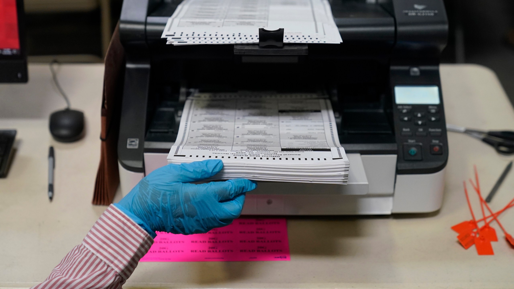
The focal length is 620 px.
<question>i wonder if the blue latex glove at (185, 199) is wider than 7 centimeters</question>
<answer>yes</answer>
<question>Distance from the black pen at (51, 172) to the red striped cuff at (118, 241)?</question>
<answer>27.5 centimeters</answer>
<question>Hey, how wide's the red striped cuff at (118, 241)?</question>
<answer>7.2 centimeters</answer>
<question>Please compare the orange plastic zip tie at (478, 189) and the red striped cuff at (118, 241) and say which is nearer to the camera.</question>
<answer>the red striped cuff</answer>
